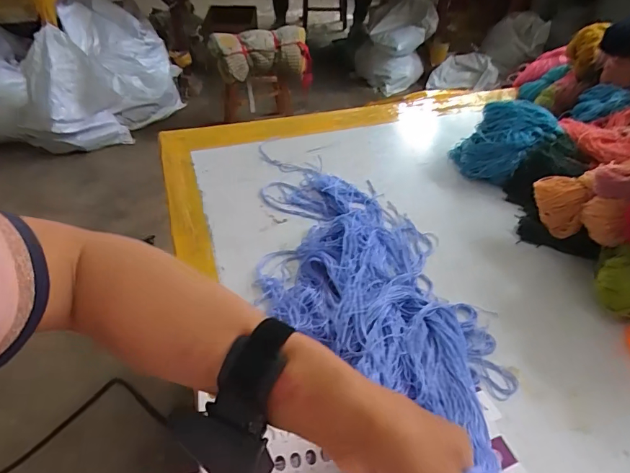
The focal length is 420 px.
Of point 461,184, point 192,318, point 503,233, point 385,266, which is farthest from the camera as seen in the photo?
point 461,184

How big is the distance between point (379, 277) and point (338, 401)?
0.834 ft

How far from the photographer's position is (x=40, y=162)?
2.01m

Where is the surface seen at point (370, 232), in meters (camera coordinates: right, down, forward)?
(0.072, -0.005, 0.550)

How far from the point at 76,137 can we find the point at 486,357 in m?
1.88

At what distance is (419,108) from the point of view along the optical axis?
34.36 inches

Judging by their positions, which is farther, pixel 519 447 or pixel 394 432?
pixel 519 447

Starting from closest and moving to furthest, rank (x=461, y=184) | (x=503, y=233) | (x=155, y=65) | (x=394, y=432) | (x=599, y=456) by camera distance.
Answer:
(x=394, y=432), (x=599, y=456), (x=503, y=233), (x=461, y=184), (x=155, y=65)

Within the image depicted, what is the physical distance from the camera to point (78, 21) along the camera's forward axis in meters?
1.97

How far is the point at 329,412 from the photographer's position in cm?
25.4

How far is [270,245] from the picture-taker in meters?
0.57

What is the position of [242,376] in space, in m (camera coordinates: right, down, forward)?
(-0.045, 0.088, 0.264)

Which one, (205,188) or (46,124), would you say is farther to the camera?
(46,124)

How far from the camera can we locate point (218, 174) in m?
0.68

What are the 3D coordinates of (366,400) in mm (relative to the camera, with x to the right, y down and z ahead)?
(31, 98, 252)

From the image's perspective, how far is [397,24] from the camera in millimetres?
2311

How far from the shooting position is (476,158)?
2.221ft

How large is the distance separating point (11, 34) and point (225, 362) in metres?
2.61

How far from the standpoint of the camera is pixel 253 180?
0.68m

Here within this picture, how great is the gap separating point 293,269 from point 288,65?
4.917ft

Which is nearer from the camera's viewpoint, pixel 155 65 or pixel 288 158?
pixel 288 158

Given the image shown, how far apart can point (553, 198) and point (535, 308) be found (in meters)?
0.15

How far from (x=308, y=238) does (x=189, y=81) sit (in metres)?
2.02
